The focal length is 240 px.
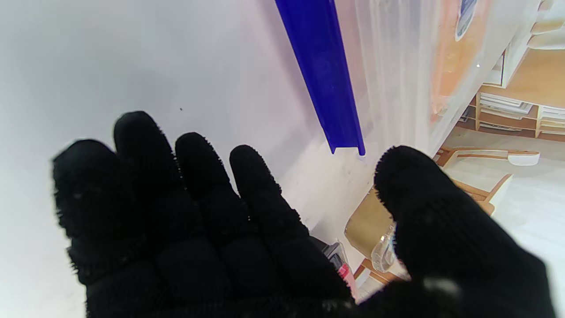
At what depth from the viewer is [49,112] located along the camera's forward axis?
3.91 inches

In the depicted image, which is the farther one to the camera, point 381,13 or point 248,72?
point 381,13

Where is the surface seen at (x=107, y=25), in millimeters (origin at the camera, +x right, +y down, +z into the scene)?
(-70, -58, 101)

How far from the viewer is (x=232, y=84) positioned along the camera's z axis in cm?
14.7

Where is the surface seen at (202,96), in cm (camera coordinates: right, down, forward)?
(-4.1, -3.8, 13.8)

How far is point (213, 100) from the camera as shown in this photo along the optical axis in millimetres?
143

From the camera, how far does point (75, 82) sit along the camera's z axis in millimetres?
101

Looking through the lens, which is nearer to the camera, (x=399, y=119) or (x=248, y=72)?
(x=248, y=72)

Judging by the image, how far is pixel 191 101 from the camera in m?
0.135

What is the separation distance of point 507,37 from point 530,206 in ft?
1.316

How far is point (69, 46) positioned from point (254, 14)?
9.2cm

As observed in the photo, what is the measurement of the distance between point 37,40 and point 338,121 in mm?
175

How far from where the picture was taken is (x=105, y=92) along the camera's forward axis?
0.354 feet

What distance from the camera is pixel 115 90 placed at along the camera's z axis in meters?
0.110

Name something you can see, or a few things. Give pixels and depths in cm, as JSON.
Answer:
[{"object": "blue clip", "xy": [324, 74], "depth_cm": 16.2}]

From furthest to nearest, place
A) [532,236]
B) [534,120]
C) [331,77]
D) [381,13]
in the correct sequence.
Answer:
[534,120] → [532,236] → [381,13] → [331,77]

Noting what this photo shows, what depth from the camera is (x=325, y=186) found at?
0.862 feet

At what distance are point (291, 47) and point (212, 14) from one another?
0.059 meters
